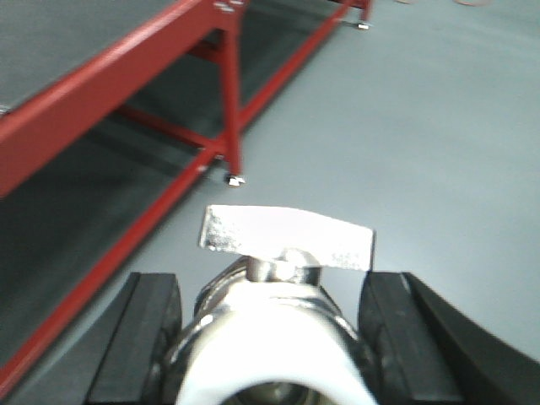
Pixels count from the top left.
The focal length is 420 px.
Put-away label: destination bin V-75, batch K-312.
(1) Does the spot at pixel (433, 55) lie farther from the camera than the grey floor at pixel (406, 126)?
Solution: Yes.
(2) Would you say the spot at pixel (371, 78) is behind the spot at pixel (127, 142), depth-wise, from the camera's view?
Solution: Yes.
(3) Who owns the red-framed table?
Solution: Can't tell from the photo.
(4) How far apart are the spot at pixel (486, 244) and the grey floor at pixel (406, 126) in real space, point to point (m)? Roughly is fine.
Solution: 0.6
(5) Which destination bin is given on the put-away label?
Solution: Bin V-75.
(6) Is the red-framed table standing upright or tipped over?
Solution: The red-framed table is standing upright.
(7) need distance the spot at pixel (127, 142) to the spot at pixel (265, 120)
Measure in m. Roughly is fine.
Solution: 0.6
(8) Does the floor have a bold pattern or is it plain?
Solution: The floor looks plain, with no bold pattern.
